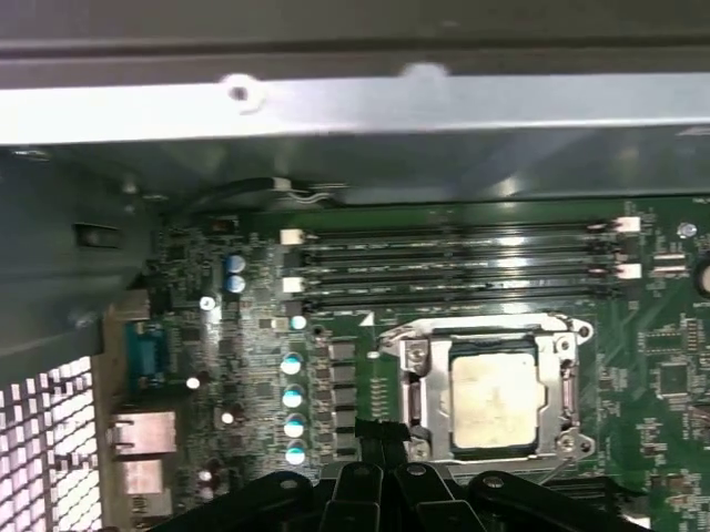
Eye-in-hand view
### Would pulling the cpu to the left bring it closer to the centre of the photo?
Yes.

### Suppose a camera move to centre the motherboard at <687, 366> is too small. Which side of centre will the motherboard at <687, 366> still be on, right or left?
Right.

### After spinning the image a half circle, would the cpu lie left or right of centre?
Left.

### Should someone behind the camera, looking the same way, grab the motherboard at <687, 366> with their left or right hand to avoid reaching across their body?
Right.

